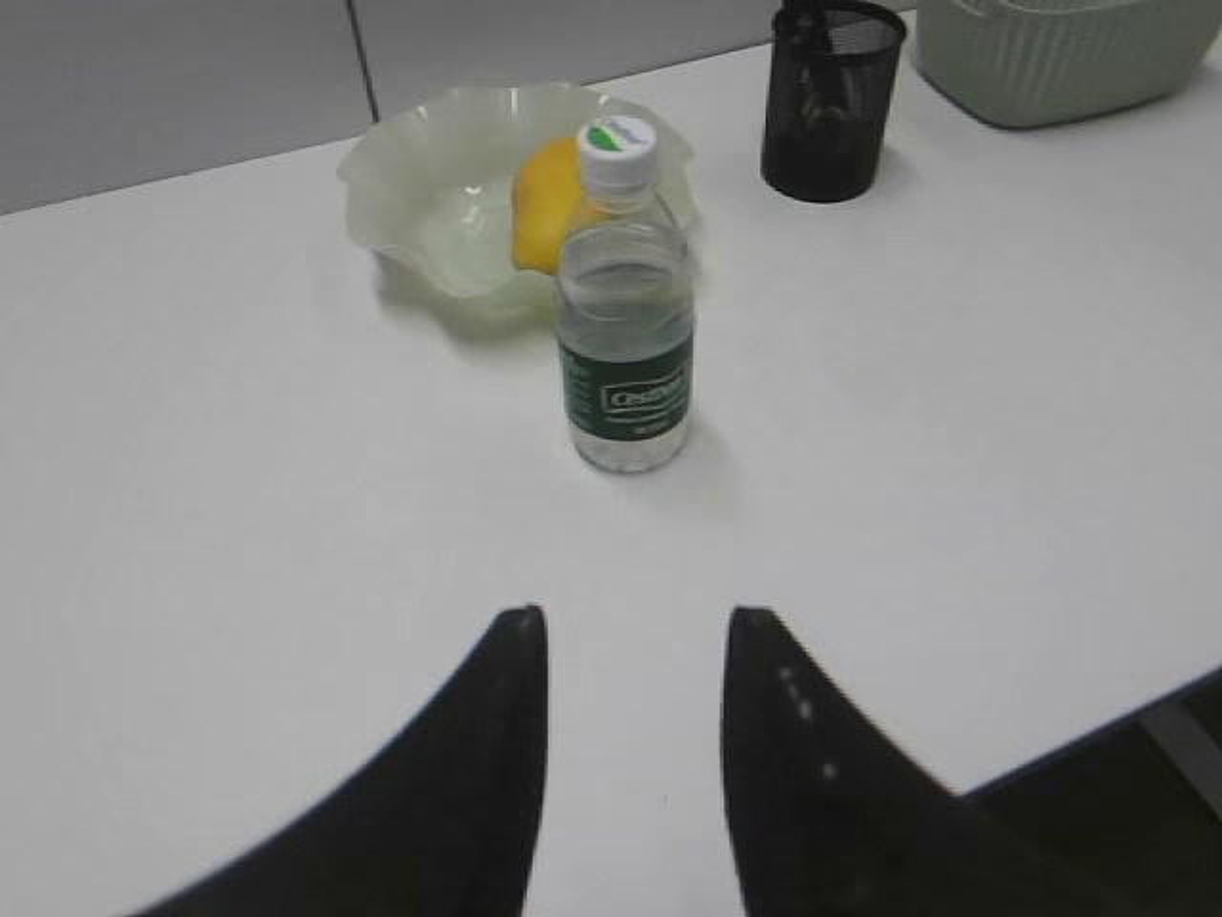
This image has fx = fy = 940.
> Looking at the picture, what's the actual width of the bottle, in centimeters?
5.7cm
